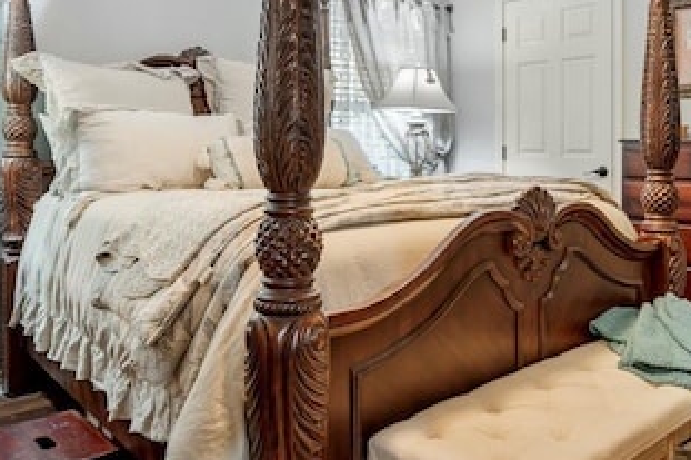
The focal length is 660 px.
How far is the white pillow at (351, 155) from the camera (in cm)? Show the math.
Opposite edges: (331, 128), (368, 183)
Actual size ≈ 31.1 cm
Size in the image = √((368 - 331)² + (183 - 128)²) = 66 px
Distance = focal length · actual size / size in the image = 660 · 31.1 / 66 = 311.0 cm
